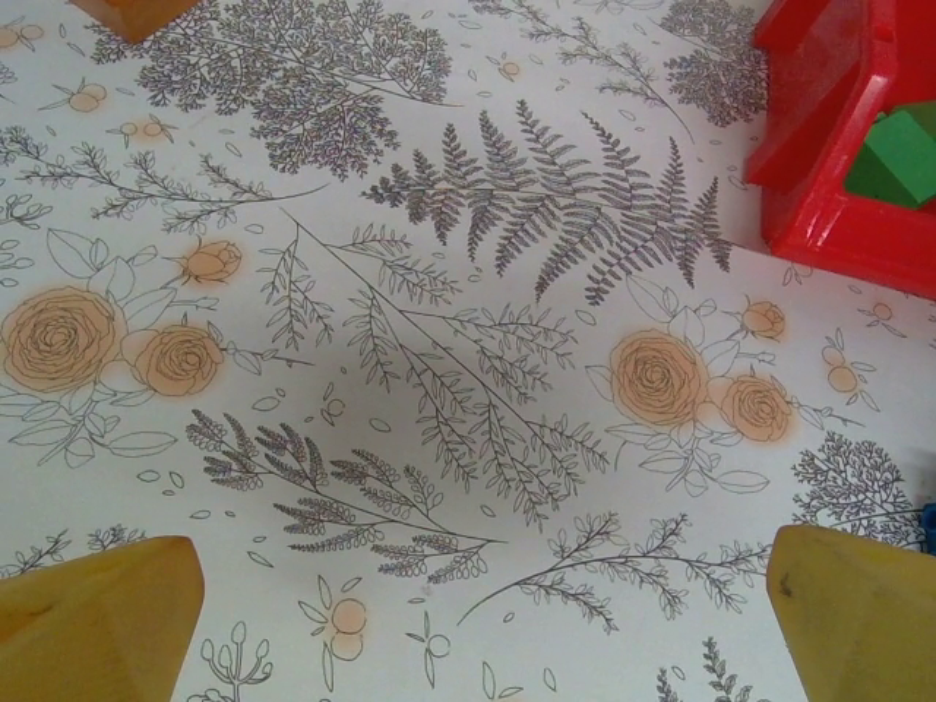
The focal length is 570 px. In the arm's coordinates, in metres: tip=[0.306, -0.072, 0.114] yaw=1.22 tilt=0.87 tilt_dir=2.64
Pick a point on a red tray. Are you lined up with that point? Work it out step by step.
Red tray: pixel (850, 59)
Where the gripper would land, going straight down: (431, 578)
Offset right in the picture: about 0.138 m
Offset up in the picture: about 0.164 m
Picture right, in the arm's axes = (cos(yaw), sin(yaw)) = (cos(1.22), sin(1.22)) = (0.344, 0.939)
Picture up, in the arm's axes = (-sin(yaw), cos(yaw)) = (-0.939, 0.344)
Move = offset right * picture right + offset up * picture up = 0.138 * (0.344, 0.939) + 0.164 * (-0.939, 0.344) = (-0.107, 0.186) m
Target = tip + move = (0.306, -0.072) + (-0.107, 0.186) = (0.199, 0.114) m
Distance to move = sqrt((-0.107)^2 + 0.186^2) = 0.215 m
Lined up (within 0.02 m)? 0.215 >= 0.02, so no
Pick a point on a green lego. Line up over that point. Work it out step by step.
Green lego: pixel (895, 164)
Where the gripper would land, going straight down: (431, 578)
Offset right in the picture: about 0.185 m
Offset up in the picture: about 0.154 m
Picture right, in the arm's axes = (cos(yaw), sin(yaw)) = (cos(1.22), sin(1.22)) = (0.344, 0.939)
Picture up, in the arm's axes = (-sin(yaw), cos(yaw)) = (-0.939, 0.344)
Move = offset right * picture right + offset up * picture up = 0.185 * (0.344, 0.939) + 0.154 * (-0.939, 0.344) = (-0.081, 0.227) m
Target = tip + move = (0.306, -0.072) + (-0.081, 0.227) = (0.225, 0.155) m
Distance to move = sqrt((-0.081)^2 + 0.227^2) = 0.241 m
Lined up before moving (within 0.02 m)? 0.241 >= 0.02, so no
